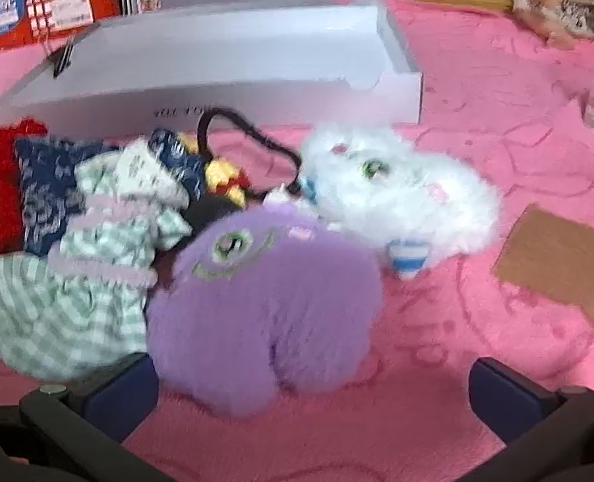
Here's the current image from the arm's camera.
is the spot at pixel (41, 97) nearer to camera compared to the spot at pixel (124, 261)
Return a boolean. False
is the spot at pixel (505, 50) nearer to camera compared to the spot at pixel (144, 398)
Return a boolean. False
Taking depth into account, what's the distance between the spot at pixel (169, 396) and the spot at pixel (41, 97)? 0.308 meters
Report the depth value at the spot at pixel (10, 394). 0.163 meters
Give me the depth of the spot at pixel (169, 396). 0.162 meters
